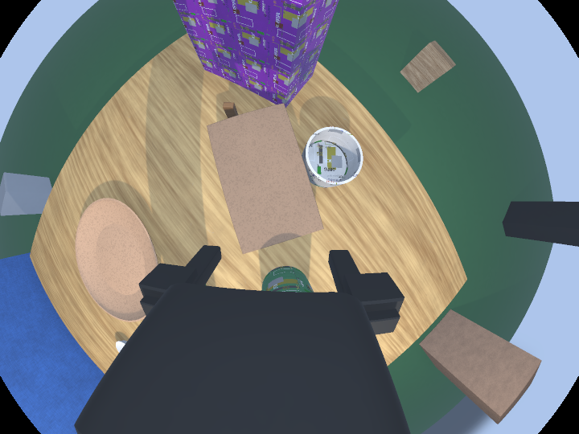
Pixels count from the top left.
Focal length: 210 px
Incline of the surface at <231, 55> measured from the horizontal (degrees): 90 degrees
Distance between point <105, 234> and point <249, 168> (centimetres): 31.6 cm
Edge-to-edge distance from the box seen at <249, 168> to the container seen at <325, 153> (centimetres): 0.4 cm
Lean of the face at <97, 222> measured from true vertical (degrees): 67 degrees
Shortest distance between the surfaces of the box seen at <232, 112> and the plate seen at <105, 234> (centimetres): 20.9 cm
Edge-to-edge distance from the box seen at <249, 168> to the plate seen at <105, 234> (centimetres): 14.2 cm
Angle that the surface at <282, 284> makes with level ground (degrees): 90 degrees
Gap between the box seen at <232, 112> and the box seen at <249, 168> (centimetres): 1.9 cm
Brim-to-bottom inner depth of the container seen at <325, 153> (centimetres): 5.2 cm
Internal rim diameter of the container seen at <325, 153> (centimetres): 7.2 cm
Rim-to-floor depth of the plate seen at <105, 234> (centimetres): 2.5 cm
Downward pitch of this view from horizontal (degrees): 85 degrees
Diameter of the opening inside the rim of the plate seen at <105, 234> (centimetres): 22.4 cm
